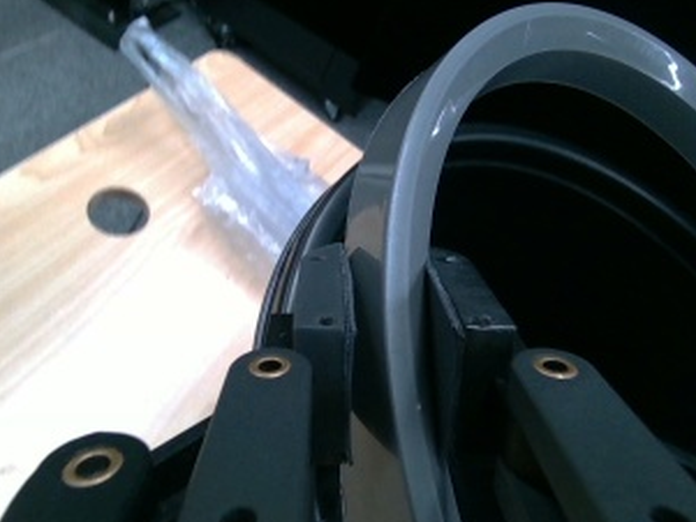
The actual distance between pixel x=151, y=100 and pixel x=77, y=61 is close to 103cm.
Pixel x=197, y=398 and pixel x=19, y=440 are 11cm apart.
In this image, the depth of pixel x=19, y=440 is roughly 31cm.
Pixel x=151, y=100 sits 49cm from the camera.
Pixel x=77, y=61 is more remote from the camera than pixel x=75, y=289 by 93cm.
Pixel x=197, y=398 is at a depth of 37cm.
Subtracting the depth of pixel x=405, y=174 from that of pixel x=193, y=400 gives 28cm.
